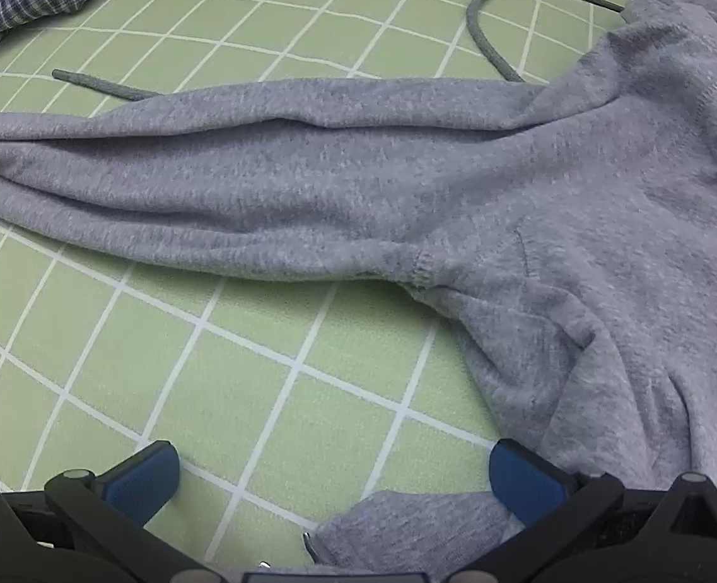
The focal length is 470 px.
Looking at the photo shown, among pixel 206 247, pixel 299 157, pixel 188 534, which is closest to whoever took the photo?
pixel 188 534

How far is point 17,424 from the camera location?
0.14 meters

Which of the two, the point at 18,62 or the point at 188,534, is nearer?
the point at 188,534

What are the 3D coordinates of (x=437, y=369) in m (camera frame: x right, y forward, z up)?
(0.027, 0.158, -0.027)

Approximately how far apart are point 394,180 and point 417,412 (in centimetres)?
8.5

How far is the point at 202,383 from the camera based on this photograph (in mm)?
153

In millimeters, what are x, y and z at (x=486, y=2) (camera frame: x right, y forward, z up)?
(82, 249, 184)

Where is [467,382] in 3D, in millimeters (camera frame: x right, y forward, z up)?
(38, 157, -31)

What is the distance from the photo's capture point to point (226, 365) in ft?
0.51

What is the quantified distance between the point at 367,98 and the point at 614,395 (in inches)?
5.78

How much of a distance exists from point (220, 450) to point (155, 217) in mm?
90

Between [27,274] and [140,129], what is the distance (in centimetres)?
7.9

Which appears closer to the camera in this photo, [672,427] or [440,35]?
[672,427]

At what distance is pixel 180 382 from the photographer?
0.500ft

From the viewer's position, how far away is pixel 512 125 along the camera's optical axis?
0.18 m

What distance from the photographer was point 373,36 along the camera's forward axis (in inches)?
8.90

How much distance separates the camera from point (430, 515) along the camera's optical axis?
12.9cm

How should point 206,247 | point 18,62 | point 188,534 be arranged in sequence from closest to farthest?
point 188,534, point 206,247, point 18,62

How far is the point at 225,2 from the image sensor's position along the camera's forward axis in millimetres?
239

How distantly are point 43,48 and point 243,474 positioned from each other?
293mm

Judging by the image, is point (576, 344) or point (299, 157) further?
point (299, 157)

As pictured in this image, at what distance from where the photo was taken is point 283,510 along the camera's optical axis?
13.8cm

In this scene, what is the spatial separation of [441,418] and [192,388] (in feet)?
0.28
